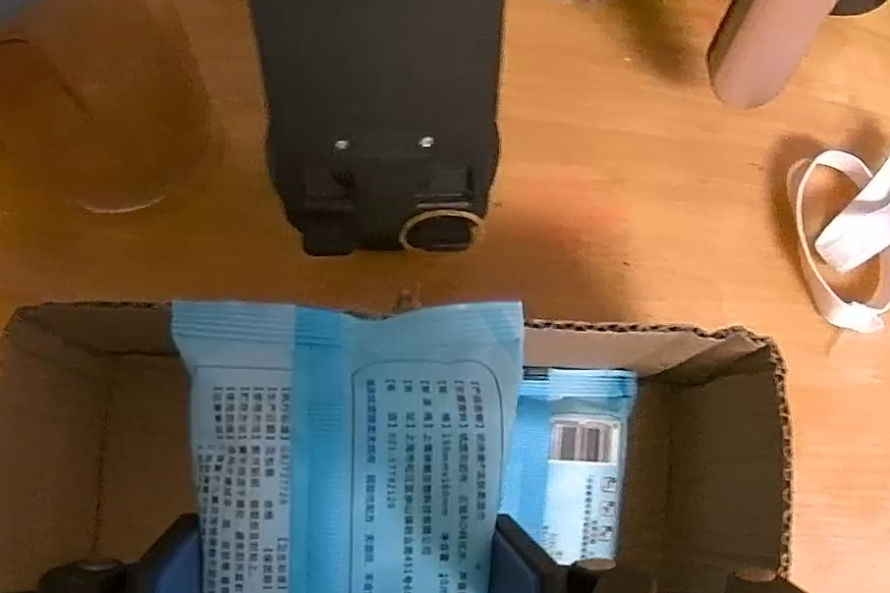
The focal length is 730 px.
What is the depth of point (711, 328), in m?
0.267
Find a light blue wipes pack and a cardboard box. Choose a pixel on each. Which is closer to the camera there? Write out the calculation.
Light blue wipes pack: pixel (347, 445), depth ~ 12.6 cm
Cardboard box: pixel (90, 449), depth ~ 25.0 cm
Comparison: 12.6 < 25.0
Closer to the camera: light blue wipes pack
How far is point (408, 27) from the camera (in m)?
0.176
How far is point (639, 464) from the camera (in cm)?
24.9
